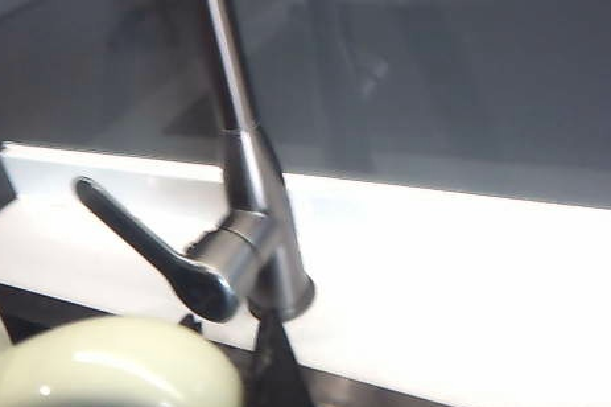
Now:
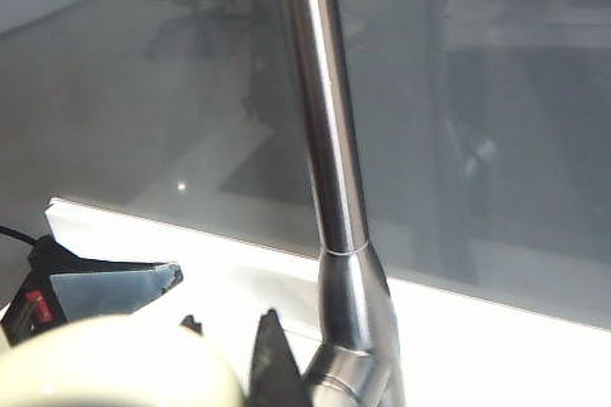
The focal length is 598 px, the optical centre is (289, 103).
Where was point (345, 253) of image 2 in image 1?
[237, 130]
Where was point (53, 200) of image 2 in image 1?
[6, 143]
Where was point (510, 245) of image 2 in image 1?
[381, 131]
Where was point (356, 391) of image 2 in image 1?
[252, 242]
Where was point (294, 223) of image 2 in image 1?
[215, 137]
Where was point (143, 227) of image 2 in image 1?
[87, 158]
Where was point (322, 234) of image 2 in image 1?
[220, 120]
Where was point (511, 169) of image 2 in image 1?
[374, 66]
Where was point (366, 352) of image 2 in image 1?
[261, 213]
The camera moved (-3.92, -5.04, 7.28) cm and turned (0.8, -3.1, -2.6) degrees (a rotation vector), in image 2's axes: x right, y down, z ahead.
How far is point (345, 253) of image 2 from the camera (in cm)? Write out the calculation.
Match in image 1: (237, 130)
Lens distortion: small
Without the rotation = (237, 130) rotated by (-0.8, 3.1, 2.6) degrees = (268, 137)
Parallax in y = 137 - 253 = -116 px
Pixels from centre = 137 - 103 = 34 px
Depth = (focal length × move down - pixels from centre × move ahead) / parallax = (598 × (-5.04) - 34 × 7.28) / (-116) = (-3013.92 - 247.52) / (-116) = -3261.44 / (-116) = 28.1 cm
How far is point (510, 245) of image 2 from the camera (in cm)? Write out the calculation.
Match in image 1: (381, 131)
Lens distortion: small
Without the rotation = (381, 131) rotated by (-0.8, 3.1, 2.6) degrees = (413, 145)
Parallax in y = 145 - 245 = -100 px
Pixels from centre = 145 - 103 = 42 px
Depth = (focal length × move down - pixels from centre × move ahead) / parallax = (598 × (-5.04) - 42 × 7.28) / (-100) = (-3013.92 - 305.76) / (-100) = -3319.68 / (-100) = 33.2 cm
